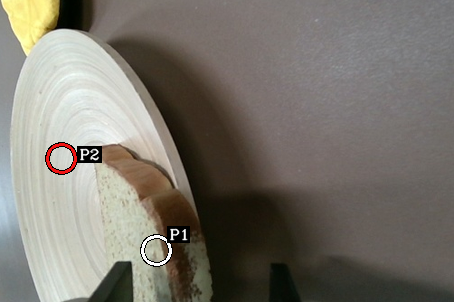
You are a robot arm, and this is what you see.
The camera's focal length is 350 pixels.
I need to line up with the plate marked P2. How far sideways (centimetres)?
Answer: 14.3 to the left
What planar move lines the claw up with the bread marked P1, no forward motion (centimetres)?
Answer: 2.0 to the left / 1.7 up
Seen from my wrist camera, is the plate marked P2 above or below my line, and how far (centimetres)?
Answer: 3.3 up
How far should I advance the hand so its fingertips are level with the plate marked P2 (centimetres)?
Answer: 17.3
